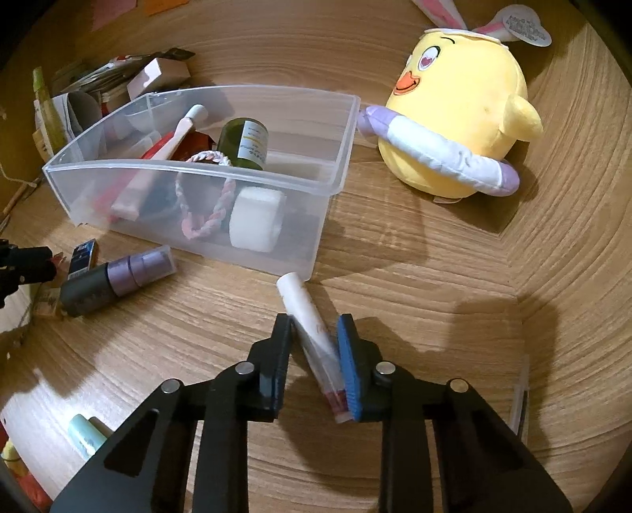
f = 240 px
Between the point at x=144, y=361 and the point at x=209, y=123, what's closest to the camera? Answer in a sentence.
It looks like the point at x=144, y=361 is nearer.
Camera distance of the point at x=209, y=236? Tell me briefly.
0.133 metres.
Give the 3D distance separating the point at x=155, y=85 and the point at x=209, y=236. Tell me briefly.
About 0.294 metres.
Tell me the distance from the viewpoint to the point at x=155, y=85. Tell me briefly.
0.217 metres, roughly.
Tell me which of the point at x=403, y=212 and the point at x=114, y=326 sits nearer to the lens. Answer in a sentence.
That's the point at x=114, y=326.
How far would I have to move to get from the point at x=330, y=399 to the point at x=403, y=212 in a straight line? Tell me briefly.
About 0.164 metres apart.
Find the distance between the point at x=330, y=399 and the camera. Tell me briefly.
About 0.098 metres.
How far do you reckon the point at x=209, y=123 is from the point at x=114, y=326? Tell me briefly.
~0.224 metres
